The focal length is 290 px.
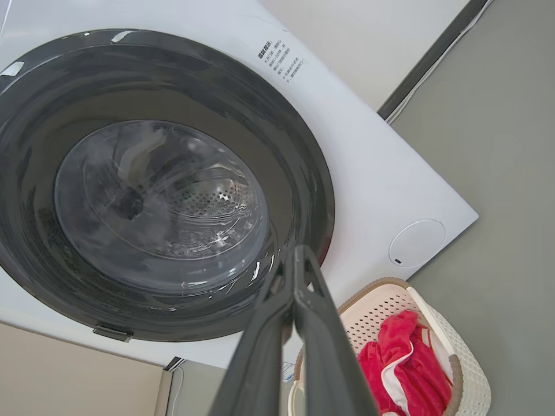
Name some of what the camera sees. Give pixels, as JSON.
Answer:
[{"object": "basket", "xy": [470, 375]}]

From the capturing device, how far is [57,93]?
0.975ft

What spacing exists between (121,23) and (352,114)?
10.34 inches

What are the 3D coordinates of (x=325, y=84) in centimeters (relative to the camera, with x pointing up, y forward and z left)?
(14.1, 32.1, -5.4)

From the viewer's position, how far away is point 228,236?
0.481 metres

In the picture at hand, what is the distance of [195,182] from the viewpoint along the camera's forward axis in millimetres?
434

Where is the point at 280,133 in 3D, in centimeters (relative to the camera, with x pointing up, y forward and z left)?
(8.7, 33.3, -0.4)

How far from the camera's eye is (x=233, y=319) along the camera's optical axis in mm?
514

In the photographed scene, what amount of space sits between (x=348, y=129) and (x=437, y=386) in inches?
14.18

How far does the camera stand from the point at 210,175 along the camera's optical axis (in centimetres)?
43.0

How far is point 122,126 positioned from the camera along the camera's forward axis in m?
0.354

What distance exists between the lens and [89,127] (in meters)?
0.331

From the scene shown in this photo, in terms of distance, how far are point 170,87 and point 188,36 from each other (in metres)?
0.054

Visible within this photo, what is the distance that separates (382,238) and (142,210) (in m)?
0.383

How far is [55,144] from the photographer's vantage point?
0.334 meters

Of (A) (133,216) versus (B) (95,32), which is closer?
(B) (95,32)

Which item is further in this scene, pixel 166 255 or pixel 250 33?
pixel 166 255
